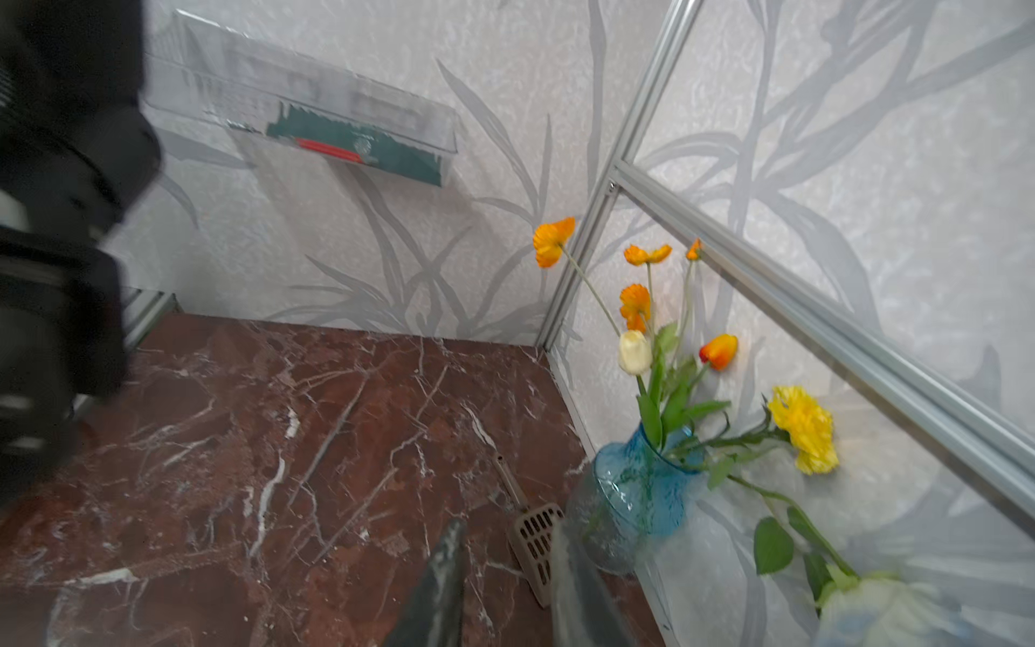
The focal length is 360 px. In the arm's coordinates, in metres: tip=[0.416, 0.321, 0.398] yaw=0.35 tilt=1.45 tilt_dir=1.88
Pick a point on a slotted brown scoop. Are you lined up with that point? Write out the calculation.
Slotted brown scoop: pixel (530, 531)
Where the gripper would land if it went straight down: below the picture
Gap right in the picture ~ 0.146 m
Gap up in the picture ~ 0.212 m
Picture right, in the arm's axes = (cos(yaw), sin(yaw)) = (cos(0.35), sin(0.35)) = (0.939, 0.343)
Picture up, in the arm's axes = (-sin(yaw), cos(yaw)) = (-0.343, 0.939)
Move = gap right * picture right + gap up * picture up = 0.146 * (0.939, 0.343) + 0.212 * (-0.343, 0.939) = (0.064, 0.249) m
Target = tip + move = (0.416, 0.321) + (0.064, 0.249) = (0.480, 0.570) m
Length of the move = sqrt(0.064**2 + 0.249**2) = 0.257 m
Lined up (within 0.02 m)? 0.257 >= 0.02, so no
